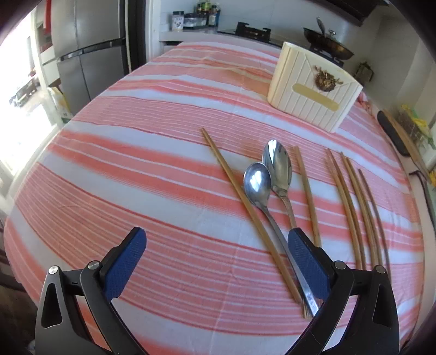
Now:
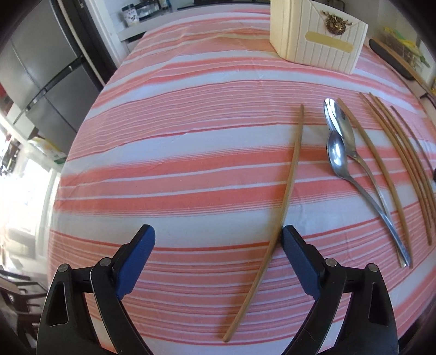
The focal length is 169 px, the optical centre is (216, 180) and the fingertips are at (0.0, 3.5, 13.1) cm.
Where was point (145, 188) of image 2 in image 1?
[110, 158]
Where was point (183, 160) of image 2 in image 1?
[141, 149]
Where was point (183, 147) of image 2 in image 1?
[146, 141]
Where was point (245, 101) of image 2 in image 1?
[209, 126]
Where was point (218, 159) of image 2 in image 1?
[163, 157]
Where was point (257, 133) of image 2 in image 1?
[200, 150]
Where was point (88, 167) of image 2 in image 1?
[83, 130]
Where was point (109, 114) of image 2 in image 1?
[115, 100]
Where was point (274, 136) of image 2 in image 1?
[212, 156]
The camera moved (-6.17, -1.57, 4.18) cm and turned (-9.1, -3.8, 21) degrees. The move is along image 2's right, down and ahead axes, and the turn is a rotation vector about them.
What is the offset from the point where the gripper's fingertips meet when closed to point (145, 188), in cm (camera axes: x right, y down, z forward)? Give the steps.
Same point in image 1: (110, 158)
Lens distortion: too large to triangulate
Depth by eye ~ 14.0 cm
Right of the camera ~ -6.3 cm
Down from the camera ~ 0.7 cm
From the fingertips = (right, down, depth) - fingertips = (-6.3, 0.7, 14.0) - (0.0, 3.5, 13.1) = (-6.3, -2.8, 0.9) cm
Between the fingers? no
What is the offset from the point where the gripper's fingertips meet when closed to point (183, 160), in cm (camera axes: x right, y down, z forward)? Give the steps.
Same point in image 1: (141, 149)
Lens distortion: too large to triangulate
Depth by eye ~ 14.7 cm
Right of the camera = (x - centre x) * depth / focal length = (183 - 216) * 14.7 / 169 = -2.9 cm
Down from the camera = (y - centre y) * depth / focal length = (160 - 180) * 14.7 / 169 = -1.7 cm
From the fingertips = (right, down, depth) - fingertips = (-2.9, -1.7, 14.7) - (0.0, 3.5, 13.1) = (-2.9, -5.2, 1.6) cm
Between the fingers? no
